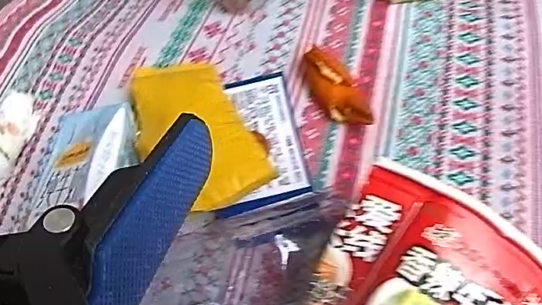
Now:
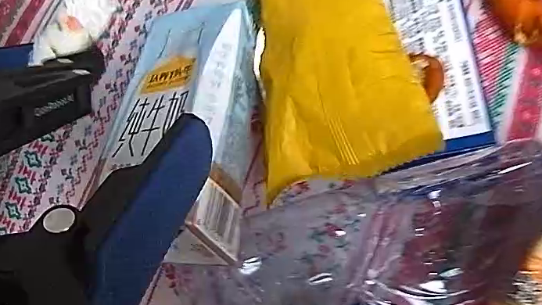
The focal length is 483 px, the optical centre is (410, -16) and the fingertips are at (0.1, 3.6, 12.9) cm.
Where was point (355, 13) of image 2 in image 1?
[203, 101]
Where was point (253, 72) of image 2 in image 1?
[135, 152]
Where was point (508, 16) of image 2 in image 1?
[325, 100]
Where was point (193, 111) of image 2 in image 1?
[104, 170]
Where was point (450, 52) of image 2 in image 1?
[278, 130]
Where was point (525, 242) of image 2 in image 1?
[320, 255]
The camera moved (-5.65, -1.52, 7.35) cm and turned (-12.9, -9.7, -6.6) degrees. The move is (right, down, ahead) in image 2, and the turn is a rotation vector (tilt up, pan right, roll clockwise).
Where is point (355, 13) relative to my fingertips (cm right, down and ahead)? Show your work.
Match in image 1: (203, 101)
Lens distortion: too large to triangulate
Depth ≈ 21.8 cm
Right of the camera = (x − centre x) × depth / focal length = (355 − 410) × 21.8 / 483 = -2.5 cm
Down from the camera = (y − centre y) × depth / focal length = (13 − (-16)) × 21.8 / 483 = 1.3 cm
From the fingertips = (right, down, depth) − fingertips = (-2.5, 1.3, 21.8) − (0.1, 3.6, 12.9) = (-2.6, -2.3, 8.9) cm
Between the fingers? no
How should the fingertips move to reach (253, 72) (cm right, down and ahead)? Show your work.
Match in image 1: (135, 152)
Lens distortion: too large to triangulate
Depth ≈ 21.2 cm
Right of the camera ≈ -7.3 cm
Down from the camera ≈ 4.0 cm
From the fingertips = (right, down, depth) − fingertips = (-7.3, 4.0, 21.2) − (0.1, 3.6, 12.9) = (-7.4, 0.4, 8.3) cm
Between the fingers? no
